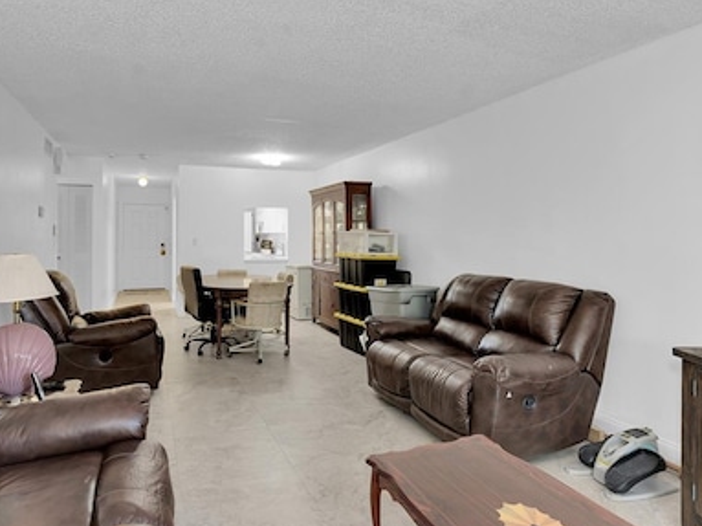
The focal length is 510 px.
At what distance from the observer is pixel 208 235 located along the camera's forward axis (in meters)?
8.03

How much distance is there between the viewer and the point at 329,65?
3.36 metres

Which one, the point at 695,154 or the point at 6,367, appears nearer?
the point at 6,367

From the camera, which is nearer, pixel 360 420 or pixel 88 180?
pixel 360 420

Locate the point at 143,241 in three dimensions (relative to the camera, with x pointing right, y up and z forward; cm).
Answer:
(-447, 48, 1079)

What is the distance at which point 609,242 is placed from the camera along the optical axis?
3428 millimetres

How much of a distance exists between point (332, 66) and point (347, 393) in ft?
8.53

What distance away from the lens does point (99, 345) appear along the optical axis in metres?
3.96

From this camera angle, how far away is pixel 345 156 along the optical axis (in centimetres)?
720

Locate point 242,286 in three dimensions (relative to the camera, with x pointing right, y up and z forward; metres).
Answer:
(-1.16, -0.24, 5.41)

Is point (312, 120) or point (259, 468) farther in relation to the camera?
point (312, 120)

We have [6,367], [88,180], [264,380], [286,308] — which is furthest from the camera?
[88,180]

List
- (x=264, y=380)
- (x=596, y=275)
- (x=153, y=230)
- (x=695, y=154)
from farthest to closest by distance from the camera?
(x=153, y=230)
(x=264, y=380)
(x=596, y=275)
(x=695, y=154)

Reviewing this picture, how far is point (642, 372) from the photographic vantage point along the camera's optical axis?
10.7 feet

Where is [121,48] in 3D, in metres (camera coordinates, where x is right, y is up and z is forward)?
(-1.39, 1.30, 2.98)

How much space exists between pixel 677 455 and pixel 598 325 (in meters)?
0.79

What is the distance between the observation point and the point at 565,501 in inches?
73.1

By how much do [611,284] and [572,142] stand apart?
1.04m

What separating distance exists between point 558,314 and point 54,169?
5.78m

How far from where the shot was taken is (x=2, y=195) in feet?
12.0

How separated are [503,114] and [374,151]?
2.46 meters

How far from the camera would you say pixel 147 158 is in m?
7.41

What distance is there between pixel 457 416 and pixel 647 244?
1542mm
